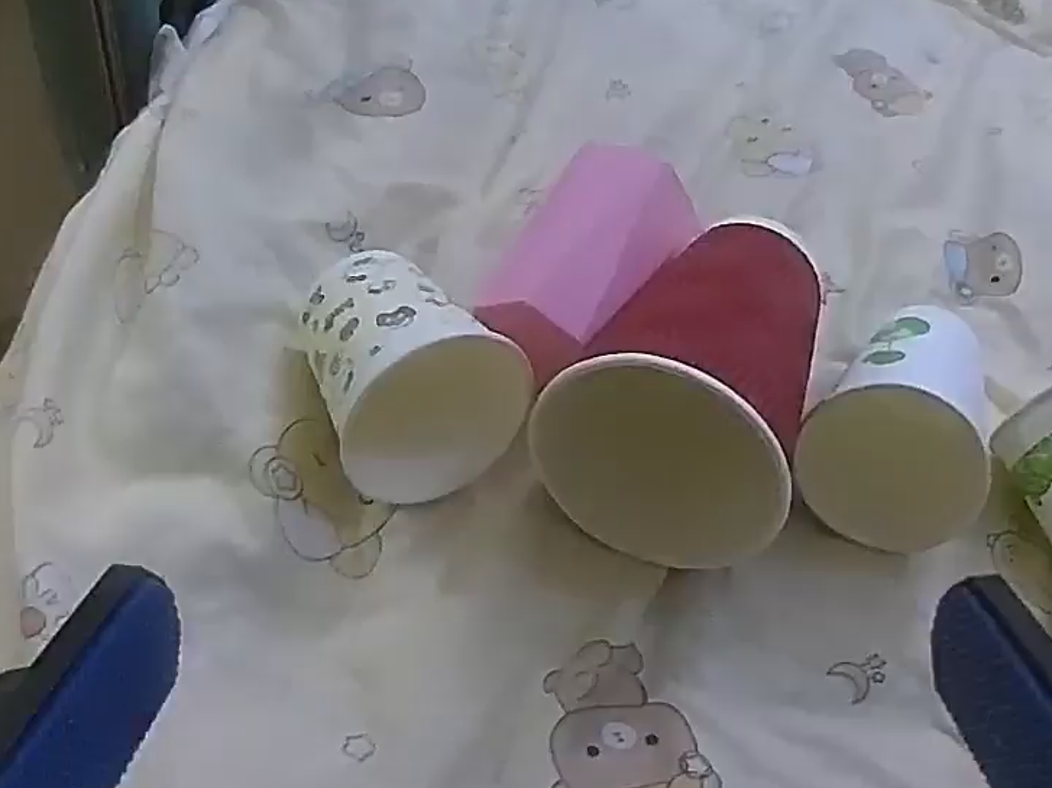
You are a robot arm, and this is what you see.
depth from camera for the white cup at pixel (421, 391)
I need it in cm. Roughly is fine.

28 cm

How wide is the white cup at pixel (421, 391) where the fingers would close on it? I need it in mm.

60 mm

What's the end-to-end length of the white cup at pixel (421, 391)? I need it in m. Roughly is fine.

0.09 m

